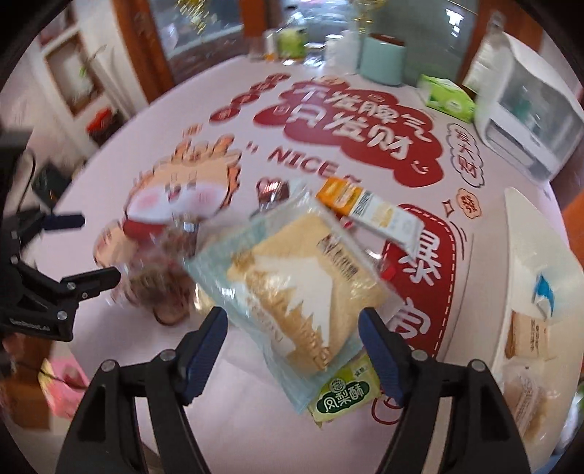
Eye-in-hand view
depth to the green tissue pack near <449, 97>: 0.308 m.
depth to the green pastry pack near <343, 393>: 0.143 m.
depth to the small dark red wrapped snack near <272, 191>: 0.245 m.
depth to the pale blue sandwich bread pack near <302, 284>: 0.154 m.
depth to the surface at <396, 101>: 0.355 m.
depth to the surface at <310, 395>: 0.138 m.
